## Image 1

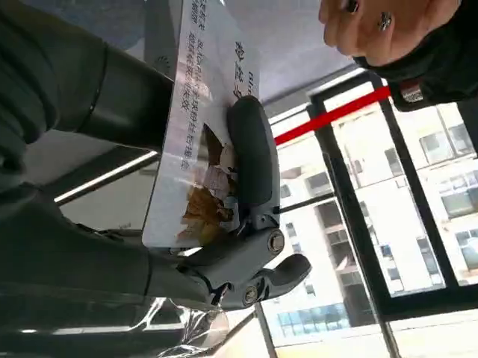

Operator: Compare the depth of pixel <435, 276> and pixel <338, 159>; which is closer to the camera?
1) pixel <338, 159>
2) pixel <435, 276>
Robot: 2) pixel <435, 276>
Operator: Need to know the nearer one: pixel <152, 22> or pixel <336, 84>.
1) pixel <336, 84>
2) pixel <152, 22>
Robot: 2) pixel <152, 22>
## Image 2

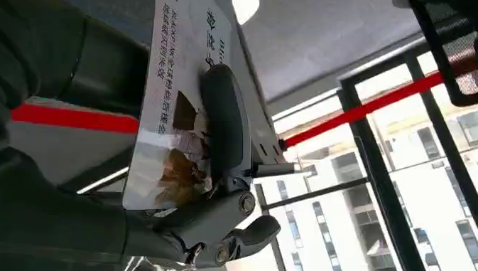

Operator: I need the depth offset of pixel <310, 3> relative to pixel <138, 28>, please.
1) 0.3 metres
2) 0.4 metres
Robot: 1) 0.3 metres
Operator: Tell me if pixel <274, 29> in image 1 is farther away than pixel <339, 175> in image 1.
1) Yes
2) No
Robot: 2) No
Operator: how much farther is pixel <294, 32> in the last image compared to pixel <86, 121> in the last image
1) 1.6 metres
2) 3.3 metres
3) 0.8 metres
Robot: 1) 1.6 metres
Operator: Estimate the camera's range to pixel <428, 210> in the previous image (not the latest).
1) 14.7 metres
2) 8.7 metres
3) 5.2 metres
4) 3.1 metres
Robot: 4) 3.1 metres
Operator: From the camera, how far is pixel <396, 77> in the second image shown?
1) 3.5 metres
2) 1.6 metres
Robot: 1) 3.5 metres
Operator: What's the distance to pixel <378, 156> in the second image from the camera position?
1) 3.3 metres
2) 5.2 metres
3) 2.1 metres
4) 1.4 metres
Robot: 1) 3.3 metres
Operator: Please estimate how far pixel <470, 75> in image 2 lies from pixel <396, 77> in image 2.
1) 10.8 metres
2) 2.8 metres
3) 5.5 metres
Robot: 2) 2.8 metres
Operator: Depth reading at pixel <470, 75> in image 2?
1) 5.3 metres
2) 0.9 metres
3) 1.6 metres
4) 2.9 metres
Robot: 2) 0.9 metres
